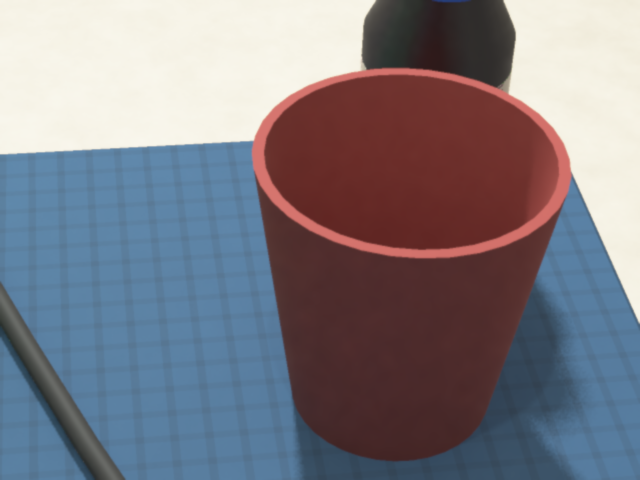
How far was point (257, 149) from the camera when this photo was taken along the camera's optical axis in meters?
0.389

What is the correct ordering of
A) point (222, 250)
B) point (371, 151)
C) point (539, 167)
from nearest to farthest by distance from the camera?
point (539, 167)
point (371, 151)
point (222, 250)

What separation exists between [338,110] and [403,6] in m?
0.043

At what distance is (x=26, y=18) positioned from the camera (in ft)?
7.111

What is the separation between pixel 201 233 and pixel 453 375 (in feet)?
0.409

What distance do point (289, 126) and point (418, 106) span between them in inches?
1.52

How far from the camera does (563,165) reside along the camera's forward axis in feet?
1.276

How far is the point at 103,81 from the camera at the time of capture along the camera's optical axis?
2054mm

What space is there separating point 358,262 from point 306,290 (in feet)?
0.079

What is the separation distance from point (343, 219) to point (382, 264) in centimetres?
7.6

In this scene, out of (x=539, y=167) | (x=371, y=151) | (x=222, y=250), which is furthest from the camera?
(x=222, y=250)

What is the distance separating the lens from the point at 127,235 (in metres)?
0.489

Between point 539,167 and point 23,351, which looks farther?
point 23,351

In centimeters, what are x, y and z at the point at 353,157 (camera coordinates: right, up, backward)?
(0.9, 2.3, -42.8)

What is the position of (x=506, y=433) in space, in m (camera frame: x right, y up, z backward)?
(0.051, -0.053, -0.429)

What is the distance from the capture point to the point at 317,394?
0.412 m

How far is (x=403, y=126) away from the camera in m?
0.426

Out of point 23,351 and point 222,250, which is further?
point 222,250

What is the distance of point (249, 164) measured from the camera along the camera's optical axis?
1.708 ft

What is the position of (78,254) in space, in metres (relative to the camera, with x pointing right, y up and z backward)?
(-0.074, -0.004, -0.481)

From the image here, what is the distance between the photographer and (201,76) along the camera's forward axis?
6.797 ft

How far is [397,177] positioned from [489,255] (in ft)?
0.248
